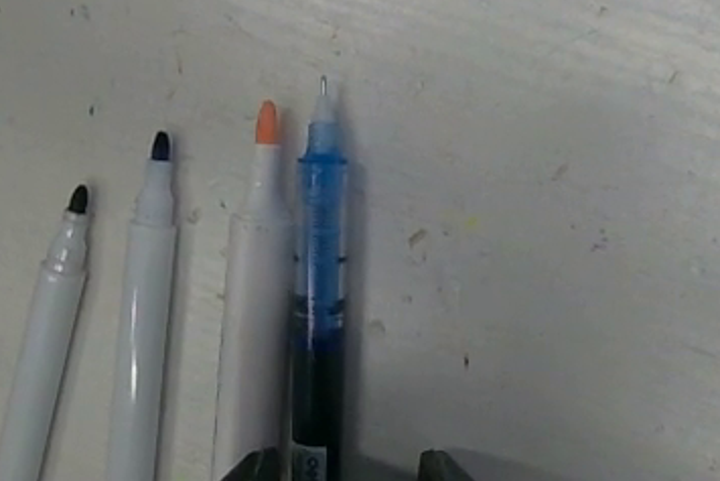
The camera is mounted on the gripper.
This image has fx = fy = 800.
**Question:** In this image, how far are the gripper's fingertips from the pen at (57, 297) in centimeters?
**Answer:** 6.4 centimeters

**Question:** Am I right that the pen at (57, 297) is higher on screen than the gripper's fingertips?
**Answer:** Yes

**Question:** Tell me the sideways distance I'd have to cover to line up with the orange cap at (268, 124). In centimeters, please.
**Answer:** Left 1.4 centimeters

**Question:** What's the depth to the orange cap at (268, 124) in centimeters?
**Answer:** 14.2 centimeters

